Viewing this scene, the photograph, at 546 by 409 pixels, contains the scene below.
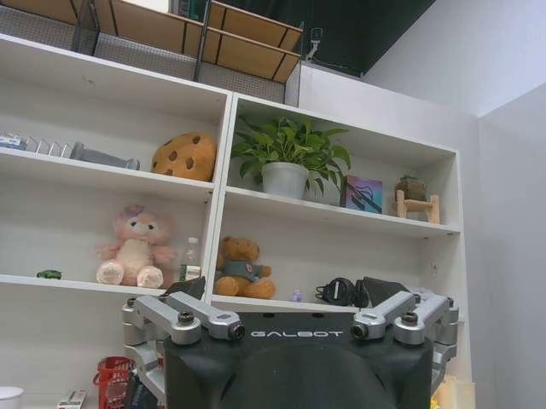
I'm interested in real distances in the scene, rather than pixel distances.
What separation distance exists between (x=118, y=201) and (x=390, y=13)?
2.734 meters

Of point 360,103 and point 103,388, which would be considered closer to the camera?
point 103,388

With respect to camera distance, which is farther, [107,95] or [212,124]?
[212,124]

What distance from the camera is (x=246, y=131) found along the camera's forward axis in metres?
1.312

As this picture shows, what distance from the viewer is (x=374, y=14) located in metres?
2.860

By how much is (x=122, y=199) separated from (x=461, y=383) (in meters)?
1.345

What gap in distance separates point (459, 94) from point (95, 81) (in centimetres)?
203.7

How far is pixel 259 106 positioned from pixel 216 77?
36.2 cm

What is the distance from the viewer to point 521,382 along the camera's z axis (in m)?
1.456

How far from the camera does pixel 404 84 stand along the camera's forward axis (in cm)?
263.5

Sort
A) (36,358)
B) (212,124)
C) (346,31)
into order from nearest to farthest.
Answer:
(36,358) → (212,124) → (346,31)

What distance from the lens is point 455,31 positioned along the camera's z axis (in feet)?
7.229

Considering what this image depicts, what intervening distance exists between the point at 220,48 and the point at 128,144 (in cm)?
53.3

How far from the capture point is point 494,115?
1.769m

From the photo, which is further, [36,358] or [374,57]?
[374,57]

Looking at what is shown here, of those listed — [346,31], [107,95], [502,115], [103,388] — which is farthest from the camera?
[346,31]

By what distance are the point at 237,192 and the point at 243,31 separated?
793mm

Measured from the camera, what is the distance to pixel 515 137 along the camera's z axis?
163.7 cm

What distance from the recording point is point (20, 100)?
46.01 inches

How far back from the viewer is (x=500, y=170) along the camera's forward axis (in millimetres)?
1688

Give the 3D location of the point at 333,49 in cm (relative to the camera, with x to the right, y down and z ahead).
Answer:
(59.1, -142.4, 300.9)

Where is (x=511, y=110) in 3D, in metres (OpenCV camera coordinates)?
(1.233, -0.493, 1.684)

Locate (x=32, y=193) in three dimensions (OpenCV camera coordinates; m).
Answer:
(-0.790, -0.045, 1.114)
